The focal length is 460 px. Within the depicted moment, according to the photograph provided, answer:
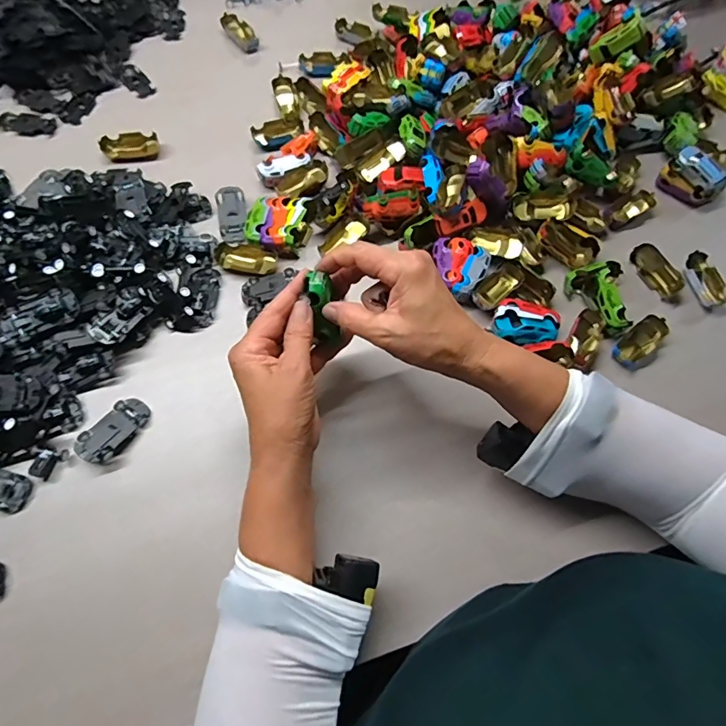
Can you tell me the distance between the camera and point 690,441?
13.68 inches

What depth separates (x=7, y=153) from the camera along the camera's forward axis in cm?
53.2

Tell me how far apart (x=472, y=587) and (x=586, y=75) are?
0.602 meters

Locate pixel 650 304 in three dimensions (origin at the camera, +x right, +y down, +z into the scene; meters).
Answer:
(0.315, -0.064, 0.505)

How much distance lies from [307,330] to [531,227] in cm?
31.0

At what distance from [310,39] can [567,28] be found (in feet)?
1.114

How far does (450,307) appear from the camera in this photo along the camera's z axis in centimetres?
32.7

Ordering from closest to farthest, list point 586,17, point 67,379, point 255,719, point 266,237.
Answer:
point 255,719 < point 67,379 < point 266,237 < point 586,17

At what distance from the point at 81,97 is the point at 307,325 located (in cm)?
48.3

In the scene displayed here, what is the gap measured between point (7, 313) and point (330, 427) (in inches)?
11.84

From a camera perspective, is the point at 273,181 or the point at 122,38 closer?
the point at 273,181

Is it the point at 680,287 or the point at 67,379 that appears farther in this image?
the point at 680,287

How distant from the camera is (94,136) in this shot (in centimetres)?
55.1

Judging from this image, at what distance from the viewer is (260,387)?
328 mm

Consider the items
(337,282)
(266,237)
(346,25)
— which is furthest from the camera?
(346,25)

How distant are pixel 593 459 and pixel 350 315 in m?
0.210

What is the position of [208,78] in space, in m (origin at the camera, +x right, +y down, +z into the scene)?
(-0.204, -0.377, 0.611)

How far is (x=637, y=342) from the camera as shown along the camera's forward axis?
0.484m

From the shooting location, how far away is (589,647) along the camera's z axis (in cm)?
22.5

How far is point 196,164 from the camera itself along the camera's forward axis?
54.7 centimetres

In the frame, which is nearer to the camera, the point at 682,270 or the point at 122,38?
the point at 682,270

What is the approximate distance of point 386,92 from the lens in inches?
22.41

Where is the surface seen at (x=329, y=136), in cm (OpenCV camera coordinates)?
(-4.2, -28.2, 57.4)
